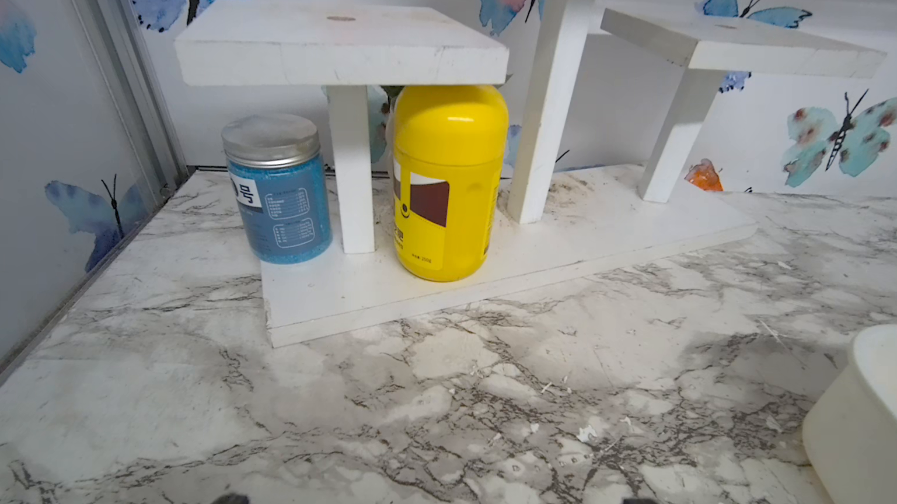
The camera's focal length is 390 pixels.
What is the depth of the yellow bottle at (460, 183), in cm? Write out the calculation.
Actual size ≈ 6.7 cm
Edges: (393, 183), (499, 183)
Size in the image = 499 − 393 = 106 px
Depth = focal length × actual size ÷ size in the image = 390 × 6.7 ÷ 106 = 24.7 cm
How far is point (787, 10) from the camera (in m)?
0.396
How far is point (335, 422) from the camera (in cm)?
22.2
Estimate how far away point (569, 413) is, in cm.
23.6
